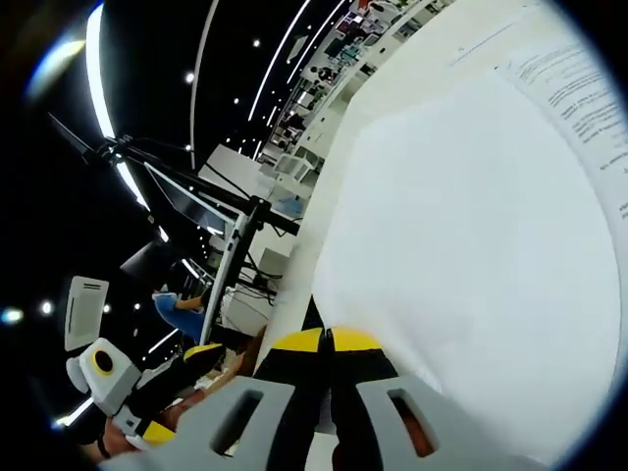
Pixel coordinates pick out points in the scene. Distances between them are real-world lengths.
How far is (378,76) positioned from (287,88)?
210.98 inches

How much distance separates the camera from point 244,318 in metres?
1.490

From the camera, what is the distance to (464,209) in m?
0.108

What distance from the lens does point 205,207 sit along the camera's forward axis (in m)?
0.334

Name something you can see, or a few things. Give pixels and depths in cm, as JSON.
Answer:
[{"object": "sheet", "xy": [471, 226], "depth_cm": 9.9}]

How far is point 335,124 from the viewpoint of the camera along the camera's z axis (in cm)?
218.0

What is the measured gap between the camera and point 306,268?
1.094 feet

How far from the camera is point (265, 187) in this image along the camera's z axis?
4161 mm

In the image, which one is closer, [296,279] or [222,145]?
[296,279]

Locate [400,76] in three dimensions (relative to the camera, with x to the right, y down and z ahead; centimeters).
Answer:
(18.2, -37.9, 34.2)

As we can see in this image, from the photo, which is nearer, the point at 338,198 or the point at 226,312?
the point at 338,198

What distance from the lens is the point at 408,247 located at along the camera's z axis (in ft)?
0.479

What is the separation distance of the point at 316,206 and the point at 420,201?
30.7 centimetres

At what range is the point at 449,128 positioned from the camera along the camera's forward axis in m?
0.146

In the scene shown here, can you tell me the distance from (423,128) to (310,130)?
2623 millimetres

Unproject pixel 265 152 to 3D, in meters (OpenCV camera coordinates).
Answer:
(-1.449, -2.265, 4.889)

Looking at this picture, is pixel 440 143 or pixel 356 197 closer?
pixel 440 143

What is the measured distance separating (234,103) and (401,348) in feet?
16.815
